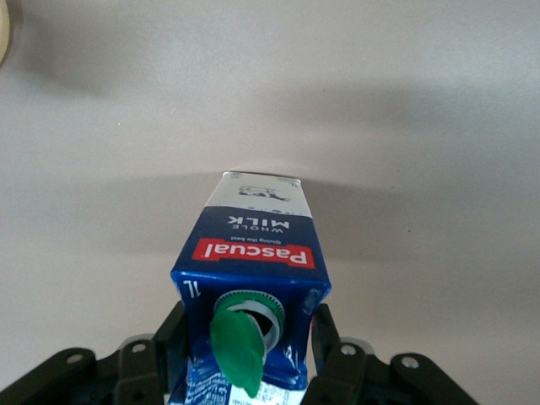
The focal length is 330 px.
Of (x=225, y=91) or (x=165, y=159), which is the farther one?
(x=165, y=159)

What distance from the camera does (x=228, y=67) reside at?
287 millimetres

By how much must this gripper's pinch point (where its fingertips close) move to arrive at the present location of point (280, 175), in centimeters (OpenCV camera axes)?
(1.8, -9.2, 15.4)

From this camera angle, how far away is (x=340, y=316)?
375mm

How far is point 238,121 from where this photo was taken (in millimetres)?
303

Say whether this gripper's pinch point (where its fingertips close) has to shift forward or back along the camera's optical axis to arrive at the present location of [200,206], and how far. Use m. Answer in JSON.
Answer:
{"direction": "forward", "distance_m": 0.169}

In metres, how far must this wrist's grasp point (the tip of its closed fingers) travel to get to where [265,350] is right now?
0.03

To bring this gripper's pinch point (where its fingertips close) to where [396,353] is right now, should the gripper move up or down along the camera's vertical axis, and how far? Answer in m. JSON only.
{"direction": "down", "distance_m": 0.114}

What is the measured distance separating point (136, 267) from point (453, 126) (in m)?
0.35

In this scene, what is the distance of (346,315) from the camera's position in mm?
373

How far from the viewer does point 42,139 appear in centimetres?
31.4

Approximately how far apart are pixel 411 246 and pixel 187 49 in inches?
11.37

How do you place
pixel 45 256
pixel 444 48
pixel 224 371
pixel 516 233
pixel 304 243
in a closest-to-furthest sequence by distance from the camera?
pixel 224 371 < pixel 304 243 < pixel 444 48 < pixel 516 233 < pixel 45 256

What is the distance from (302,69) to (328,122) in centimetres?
5.2

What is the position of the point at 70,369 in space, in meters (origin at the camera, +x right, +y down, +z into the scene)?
(-0.062, 0.050, 0.099)

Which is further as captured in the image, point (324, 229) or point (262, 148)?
point (324, 229)

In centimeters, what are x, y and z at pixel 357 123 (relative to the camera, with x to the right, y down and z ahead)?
(7.8, -7.6, 30.0)

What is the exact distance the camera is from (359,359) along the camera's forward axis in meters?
0.11

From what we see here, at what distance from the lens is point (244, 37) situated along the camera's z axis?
0.28 meters

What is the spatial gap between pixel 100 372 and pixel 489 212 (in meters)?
0.35

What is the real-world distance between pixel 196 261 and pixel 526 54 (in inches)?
12.63

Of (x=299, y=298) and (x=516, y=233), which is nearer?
(x=299, y=298)

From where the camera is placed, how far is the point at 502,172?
311 mm

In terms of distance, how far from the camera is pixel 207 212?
202mm

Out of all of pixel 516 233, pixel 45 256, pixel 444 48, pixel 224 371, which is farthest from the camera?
pixel 45 256

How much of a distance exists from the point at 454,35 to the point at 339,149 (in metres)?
0.13

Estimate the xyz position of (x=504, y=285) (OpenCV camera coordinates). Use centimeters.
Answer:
(25.4, 8.7, 35.4)
